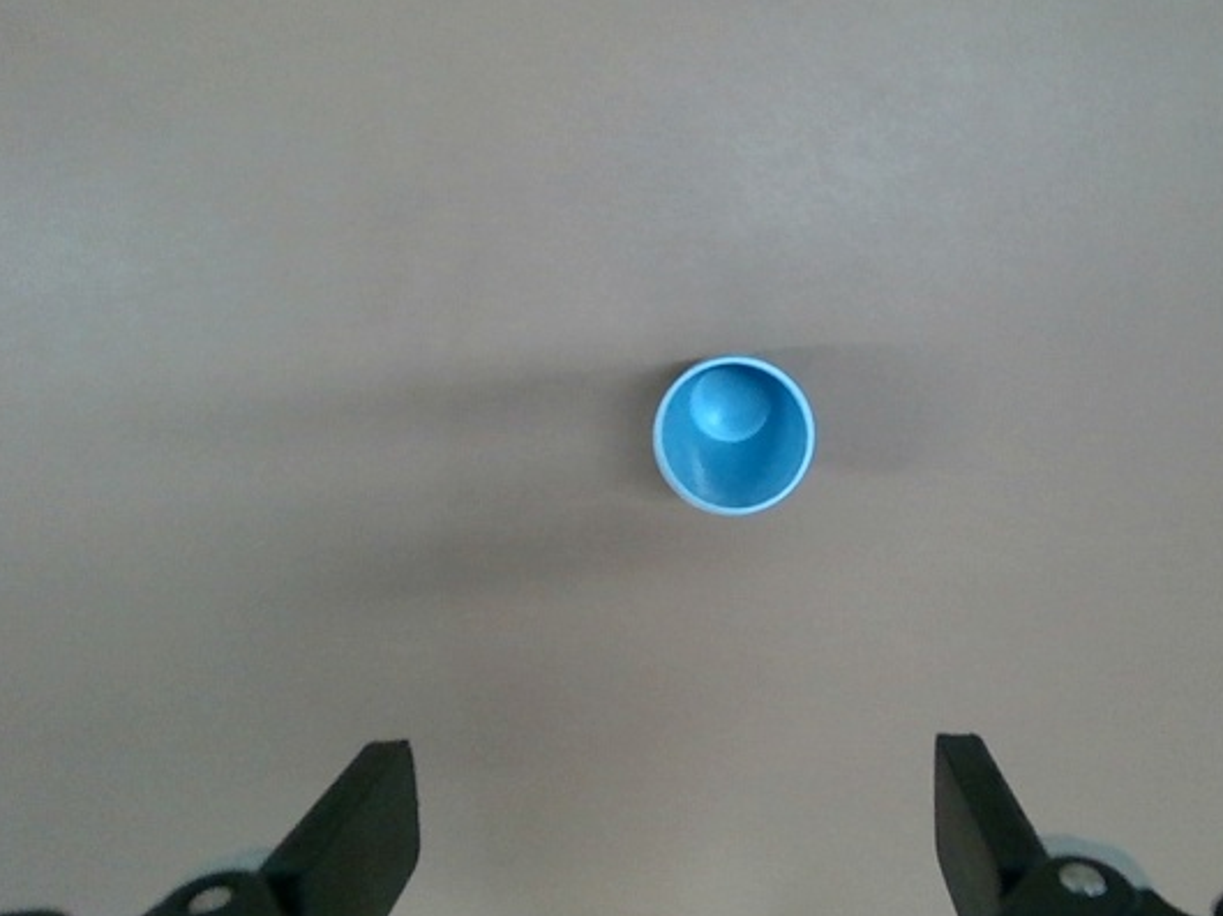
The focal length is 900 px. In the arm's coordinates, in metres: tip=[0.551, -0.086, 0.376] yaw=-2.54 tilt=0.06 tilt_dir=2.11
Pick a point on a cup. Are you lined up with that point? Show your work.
Cup: pixel (734, 434)
Spot straight below the gripper: (712, 414)
Offset right in the picture: about 0.013 m
Offset up in the picture: about -0.013 m
Picture right, in the arm's axes = (cos(yaw), sin(yaw)) = (cos(-2.54), sin(-2.54)) = (-0.824, -0.566)
Picture up, in the arm's axes = (-sin(yaw), cos(yaw)) = (0.566, -0.824)
Move = offset right * picture right + offset up * picture up = 0.013 * (-0.824, -0.566) + (-0.013) * (0.566, -0.824) = (-0.018, 0.003) m
Target = tip + move = (0.551, -0.086) + (-0.018, 0.003) = (0.533, -0.083) m
Distance to move = sqrt((-0.018)^2 + 0.003^2) = 0.018 m
Lined up (within 0.02 m)? 0.018 < 0.02, so yes
